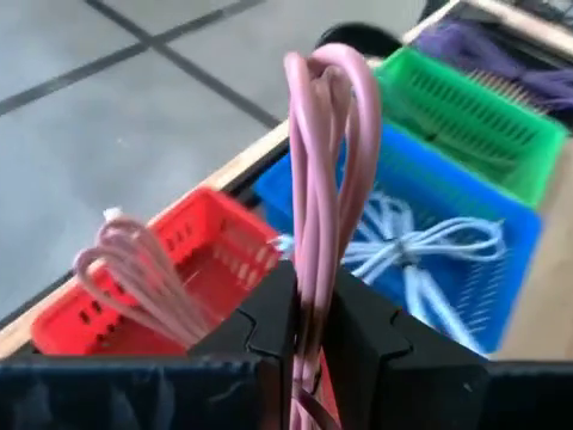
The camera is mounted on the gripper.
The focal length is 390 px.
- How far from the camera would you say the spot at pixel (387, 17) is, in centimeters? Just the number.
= 251.3
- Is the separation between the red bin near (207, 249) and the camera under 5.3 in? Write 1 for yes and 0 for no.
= 0
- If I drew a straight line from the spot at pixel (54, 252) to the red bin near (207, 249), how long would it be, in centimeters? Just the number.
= 114.7
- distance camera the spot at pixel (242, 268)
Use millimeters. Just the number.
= 234
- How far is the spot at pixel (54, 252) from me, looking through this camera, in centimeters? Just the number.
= 116.4
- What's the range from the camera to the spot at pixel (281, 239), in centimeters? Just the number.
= 19.9
